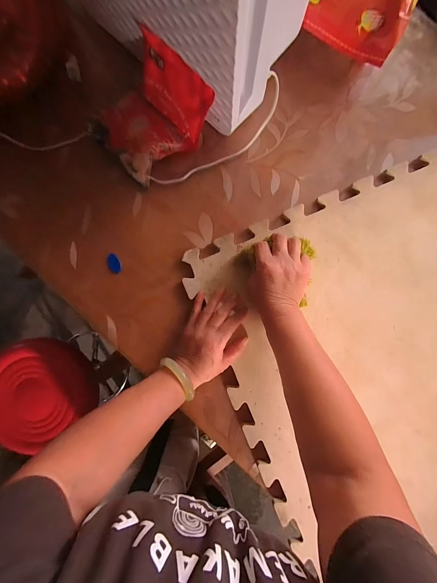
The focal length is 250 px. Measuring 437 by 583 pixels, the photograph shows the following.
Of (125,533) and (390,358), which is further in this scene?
(390,358)

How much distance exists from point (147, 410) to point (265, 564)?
18.7cm

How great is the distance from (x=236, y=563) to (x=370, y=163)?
0.56 meters

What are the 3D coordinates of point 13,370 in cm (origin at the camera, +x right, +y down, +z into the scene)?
(-57.1, 21.9, 70.1)

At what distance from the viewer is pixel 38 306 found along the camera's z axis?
3.608ft

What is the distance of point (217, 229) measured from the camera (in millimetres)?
430

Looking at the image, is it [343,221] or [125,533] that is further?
[343,221]

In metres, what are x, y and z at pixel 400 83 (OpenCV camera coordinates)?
(0.320, -0.366, 0.441)

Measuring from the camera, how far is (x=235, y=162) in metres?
0.43

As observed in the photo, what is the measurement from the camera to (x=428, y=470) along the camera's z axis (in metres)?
0.40

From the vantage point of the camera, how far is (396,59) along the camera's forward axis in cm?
44.1

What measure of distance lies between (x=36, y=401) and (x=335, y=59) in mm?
1055

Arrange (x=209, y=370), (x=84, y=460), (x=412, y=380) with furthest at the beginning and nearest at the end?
1. (x=412, y=380)
2. (x=209, y=370)
3. (x=84, y=460)

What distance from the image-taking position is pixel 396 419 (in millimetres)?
400

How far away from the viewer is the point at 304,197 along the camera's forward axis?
0.43 m

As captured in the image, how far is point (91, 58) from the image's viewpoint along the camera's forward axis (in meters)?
0.43

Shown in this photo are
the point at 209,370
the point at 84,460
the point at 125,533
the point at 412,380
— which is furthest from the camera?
the point at 412,380

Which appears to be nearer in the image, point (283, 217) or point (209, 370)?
point (209, 370)

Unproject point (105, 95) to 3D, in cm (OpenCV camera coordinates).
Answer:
(-20.7, -35.9, 45.9)

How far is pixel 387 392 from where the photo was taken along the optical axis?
1.325 feet

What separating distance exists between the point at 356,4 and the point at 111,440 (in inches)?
26.39

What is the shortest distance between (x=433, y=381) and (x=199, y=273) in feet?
1.38

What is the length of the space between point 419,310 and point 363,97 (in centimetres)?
38.2
